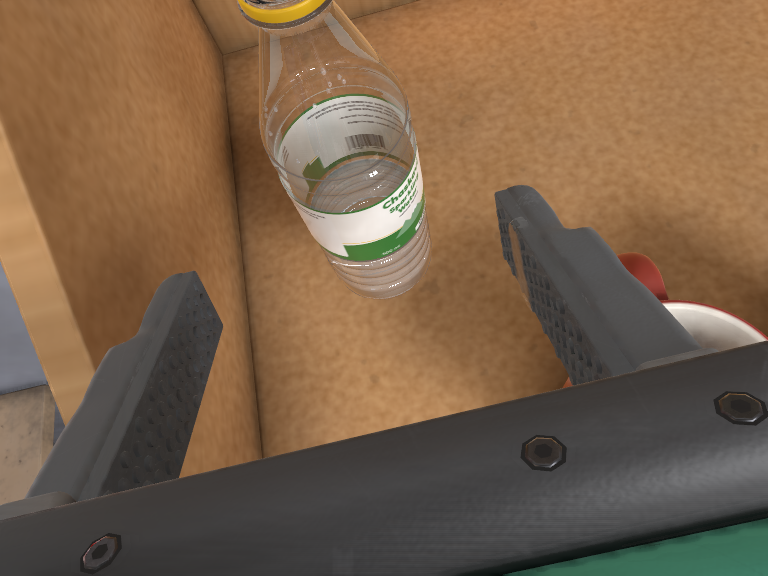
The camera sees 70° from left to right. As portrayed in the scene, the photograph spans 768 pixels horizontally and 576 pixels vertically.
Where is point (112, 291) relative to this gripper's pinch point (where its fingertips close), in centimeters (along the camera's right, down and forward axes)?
(-9.3, 0.9, 5.4)

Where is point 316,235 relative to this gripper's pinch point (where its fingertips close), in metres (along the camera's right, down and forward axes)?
(-0.025, -0.019, 0.122)

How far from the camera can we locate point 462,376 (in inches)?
12.43

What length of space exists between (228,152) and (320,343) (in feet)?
0.54

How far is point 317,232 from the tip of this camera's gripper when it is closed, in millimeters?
119

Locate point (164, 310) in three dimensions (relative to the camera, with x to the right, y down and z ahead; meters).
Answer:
(-0.053, 0.005, 0.133)

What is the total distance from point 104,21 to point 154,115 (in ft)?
0.15

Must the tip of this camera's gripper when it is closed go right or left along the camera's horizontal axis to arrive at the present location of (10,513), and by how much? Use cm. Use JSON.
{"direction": "left", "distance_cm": 4.8}

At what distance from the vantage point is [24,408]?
1.05m

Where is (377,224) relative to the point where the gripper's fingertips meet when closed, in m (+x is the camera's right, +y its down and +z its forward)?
(0.006, -0.022, 0.100)

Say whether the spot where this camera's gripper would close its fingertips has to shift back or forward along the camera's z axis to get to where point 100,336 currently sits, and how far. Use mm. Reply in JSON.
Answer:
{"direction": "forward", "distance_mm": 40}

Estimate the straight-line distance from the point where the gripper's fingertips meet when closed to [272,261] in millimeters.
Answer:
222

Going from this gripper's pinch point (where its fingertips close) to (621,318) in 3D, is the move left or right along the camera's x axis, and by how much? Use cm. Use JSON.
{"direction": "right", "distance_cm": 4.8}

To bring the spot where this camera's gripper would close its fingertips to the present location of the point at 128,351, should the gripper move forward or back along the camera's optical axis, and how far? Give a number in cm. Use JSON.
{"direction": "back", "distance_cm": 3.2}

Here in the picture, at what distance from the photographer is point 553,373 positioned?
30.8 centimetres

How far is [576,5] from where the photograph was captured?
407 mm

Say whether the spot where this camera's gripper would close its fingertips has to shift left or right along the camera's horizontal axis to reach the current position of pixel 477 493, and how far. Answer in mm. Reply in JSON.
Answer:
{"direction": "right", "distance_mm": 19}

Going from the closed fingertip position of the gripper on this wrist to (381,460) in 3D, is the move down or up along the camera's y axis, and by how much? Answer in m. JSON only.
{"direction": "down", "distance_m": 0.027}

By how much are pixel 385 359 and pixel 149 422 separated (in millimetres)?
224

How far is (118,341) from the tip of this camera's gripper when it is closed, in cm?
10.5
